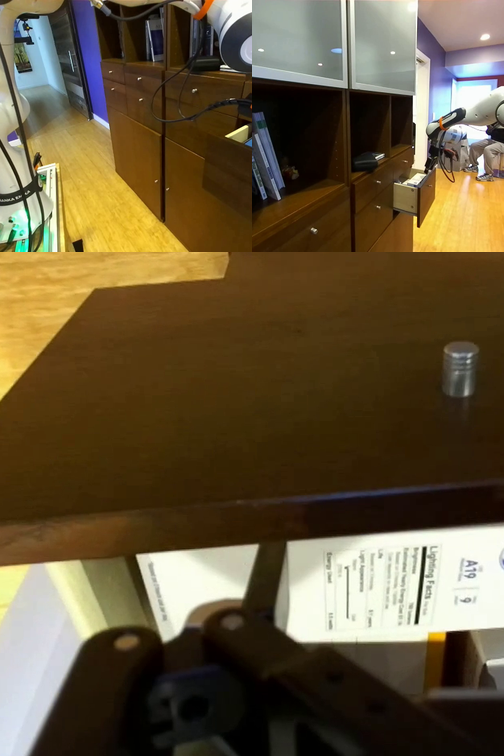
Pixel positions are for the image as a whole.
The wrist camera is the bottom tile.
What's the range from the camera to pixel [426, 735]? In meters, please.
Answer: 0.075 meters
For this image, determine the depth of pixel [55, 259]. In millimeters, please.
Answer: 1065 millimeters
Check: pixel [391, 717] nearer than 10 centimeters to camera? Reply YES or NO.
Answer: YES
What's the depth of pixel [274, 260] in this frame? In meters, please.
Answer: 0.925 meters
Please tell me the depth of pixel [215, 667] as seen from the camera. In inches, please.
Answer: 4.5 inches
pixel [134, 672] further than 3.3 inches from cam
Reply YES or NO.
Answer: YES
